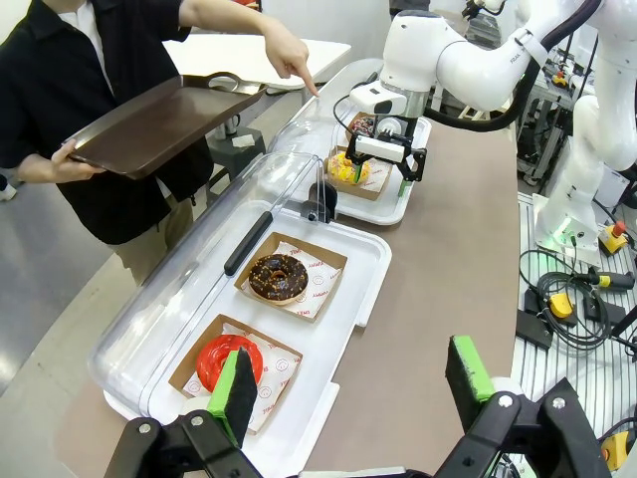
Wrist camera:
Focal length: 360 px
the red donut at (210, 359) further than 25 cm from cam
yes
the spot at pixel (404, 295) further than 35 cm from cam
yes
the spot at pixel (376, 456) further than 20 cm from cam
yes
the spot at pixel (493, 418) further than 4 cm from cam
yes
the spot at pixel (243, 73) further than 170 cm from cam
no
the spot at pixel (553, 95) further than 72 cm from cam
yes
